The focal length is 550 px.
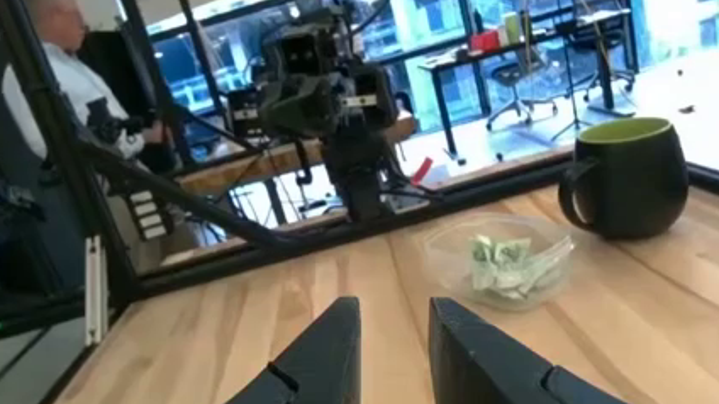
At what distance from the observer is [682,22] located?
454.7 cm

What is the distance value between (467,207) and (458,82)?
404.2 centimetres

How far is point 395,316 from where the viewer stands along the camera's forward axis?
52.8 centimetres

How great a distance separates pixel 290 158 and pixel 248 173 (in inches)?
5.87

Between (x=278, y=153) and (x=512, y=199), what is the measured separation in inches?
44.28

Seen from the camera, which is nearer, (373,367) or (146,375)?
(373,367)

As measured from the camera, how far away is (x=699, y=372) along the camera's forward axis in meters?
0.344

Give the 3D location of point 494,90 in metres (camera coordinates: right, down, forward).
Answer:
(1.111, -0.914, 4.621)

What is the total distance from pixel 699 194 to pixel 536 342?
1.046 ft

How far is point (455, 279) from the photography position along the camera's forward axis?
54.2cm

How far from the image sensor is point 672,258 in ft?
1.610

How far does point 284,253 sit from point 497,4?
4304mm

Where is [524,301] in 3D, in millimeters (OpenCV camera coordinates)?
(143, 86, 474)

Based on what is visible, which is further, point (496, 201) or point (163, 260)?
point (163, 260)

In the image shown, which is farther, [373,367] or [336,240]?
[336,240]

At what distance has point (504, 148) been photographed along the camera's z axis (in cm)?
411.2

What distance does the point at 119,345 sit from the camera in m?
0.642

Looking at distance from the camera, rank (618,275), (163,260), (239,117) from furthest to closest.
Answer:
(163,260) → (239,117) → (618,275)

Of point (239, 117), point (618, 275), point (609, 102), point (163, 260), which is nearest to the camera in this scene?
point (618, 275)

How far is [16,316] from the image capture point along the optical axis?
795 millimetres

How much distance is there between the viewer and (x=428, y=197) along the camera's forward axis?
786 mm

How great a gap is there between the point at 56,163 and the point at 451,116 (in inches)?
165.16

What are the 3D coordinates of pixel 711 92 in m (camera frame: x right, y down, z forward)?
(2.621, -0.813, 4.155)
